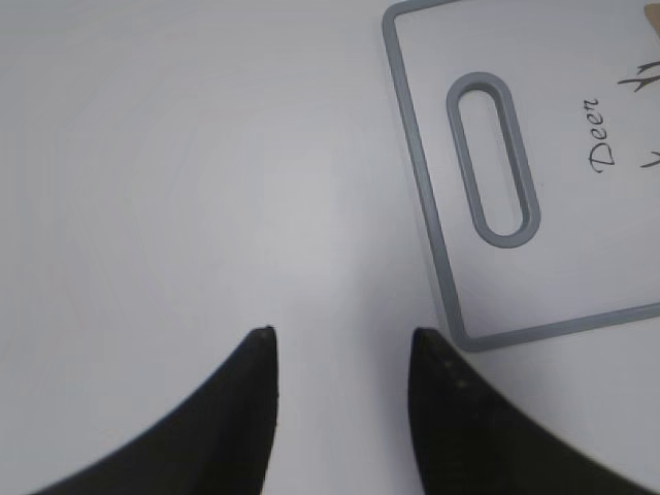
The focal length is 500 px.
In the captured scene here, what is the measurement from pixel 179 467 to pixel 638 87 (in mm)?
343

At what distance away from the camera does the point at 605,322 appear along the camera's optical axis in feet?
1.01

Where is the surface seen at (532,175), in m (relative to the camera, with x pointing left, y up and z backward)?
(-0.123, 0.034, -0.315)

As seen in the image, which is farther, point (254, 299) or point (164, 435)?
point (254, 299)

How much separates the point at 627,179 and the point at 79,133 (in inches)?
13.94

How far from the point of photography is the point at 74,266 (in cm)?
34.1

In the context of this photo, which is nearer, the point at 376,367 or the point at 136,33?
the point at 376,367

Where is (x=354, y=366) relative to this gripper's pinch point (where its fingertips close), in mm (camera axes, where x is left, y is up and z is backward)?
(-11, -53, -201)

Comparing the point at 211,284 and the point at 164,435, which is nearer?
the point at 164,435

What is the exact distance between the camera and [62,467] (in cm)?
33.3

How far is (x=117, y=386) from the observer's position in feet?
1.09

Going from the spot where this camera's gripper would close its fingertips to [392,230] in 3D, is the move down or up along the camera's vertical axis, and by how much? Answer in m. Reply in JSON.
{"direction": "up", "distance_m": 0.033}

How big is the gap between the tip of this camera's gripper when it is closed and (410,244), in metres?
0.21

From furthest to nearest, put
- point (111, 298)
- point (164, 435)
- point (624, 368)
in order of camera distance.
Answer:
point (111, 298) > point (624, 368) > point (164, 435)

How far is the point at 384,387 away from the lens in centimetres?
31.8

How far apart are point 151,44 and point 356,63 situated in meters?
0.14

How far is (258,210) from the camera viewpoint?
0.33m

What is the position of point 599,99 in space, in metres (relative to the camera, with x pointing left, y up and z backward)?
(-0.164, 0.081, -0.314)

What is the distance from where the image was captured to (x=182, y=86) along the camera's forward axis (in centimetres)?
34.3

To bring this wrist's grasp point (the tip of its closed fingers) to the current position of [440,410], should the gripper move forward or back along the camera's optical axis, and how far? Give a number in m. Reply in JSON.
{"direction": "back", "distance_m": 0.030}

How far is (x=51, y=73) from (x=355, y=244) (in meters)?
0.24

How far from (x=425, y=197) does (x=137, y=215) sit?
0.624 feet

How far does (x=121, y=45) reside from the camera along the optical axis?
0.35 meters

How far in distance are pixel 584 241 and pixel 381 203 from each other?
0.12 meters

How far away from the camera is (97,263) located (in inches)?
13.38

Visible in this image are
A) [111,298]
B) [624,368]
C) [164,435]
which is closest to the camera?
[164,435]

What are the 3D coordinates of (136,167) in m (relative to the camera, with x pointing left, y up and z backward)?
(0.132, 0.043, -0.342)
